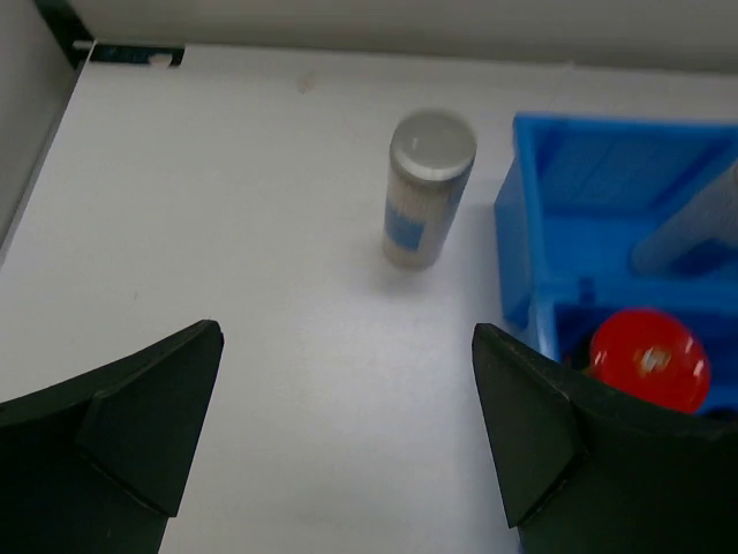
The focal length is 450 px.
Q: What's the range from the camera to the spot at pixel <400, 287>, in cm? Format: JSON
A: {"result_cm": 42.5}
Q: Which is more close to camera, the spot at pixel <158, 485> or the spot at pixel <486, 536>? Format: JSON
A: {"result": "spot at pixel <158, 485>"}
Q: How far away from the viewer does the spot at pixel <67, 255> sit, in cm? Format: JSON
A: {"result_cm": 43.8}
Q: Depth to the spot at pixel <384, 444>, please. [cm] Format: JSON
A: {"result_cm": 37.1}
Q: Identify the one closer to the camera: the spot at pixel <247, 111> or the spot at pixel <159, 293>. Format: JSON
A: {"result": "spot at pixel <159, 293>"}
